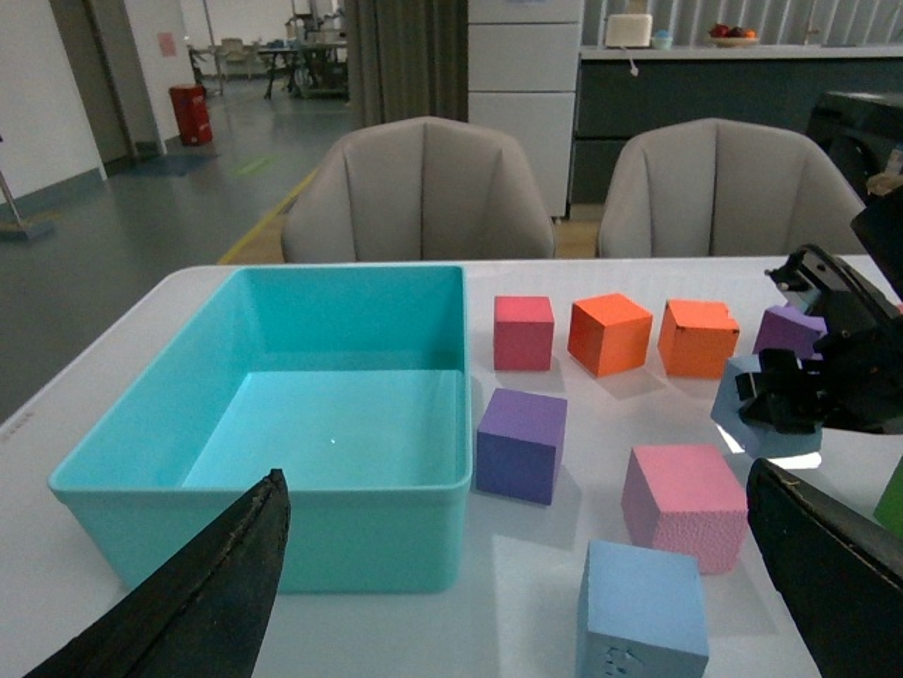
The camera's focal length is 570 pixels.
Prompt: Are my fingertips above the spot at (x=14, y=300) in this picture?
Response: no

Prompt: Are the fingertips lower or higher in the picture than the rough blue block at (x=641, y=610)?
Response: higher

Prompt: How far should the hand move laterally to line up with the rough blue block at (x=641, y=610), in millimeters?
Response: 88 mm to the right

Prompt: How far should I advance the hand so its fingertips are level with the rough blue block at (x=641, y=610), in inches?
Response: 4.0 in

